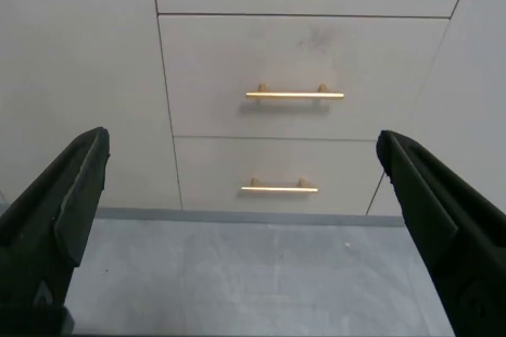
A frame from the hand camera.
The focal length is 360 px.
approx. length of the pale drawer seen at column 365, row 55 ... 0.411 m
